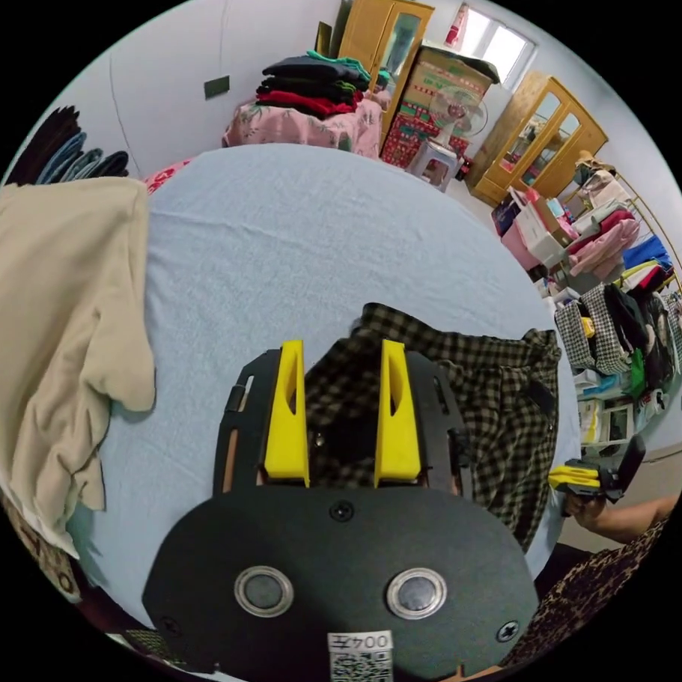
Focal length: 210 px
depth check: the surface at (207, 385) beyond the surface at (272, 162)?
Nope

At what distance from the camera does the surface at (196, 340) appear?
21.7cm

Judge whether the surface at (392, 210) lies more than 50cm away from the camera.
Nope

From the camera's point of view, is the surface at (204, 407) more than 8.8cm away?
Yep

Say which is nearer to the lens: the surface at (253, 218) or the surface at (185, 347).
The surface at (185, 347)

